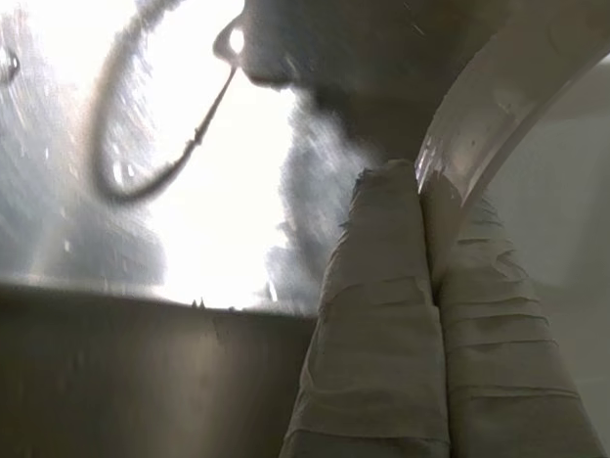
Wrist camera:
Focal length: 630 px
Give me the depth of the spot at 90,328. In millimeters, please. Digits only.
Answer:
295
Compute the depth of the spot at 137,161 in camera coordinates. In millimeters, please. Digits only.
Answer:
272
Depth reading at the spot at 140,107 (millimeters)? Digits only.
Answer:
263
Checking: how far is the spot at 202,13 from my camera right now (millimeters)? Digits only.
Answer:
247
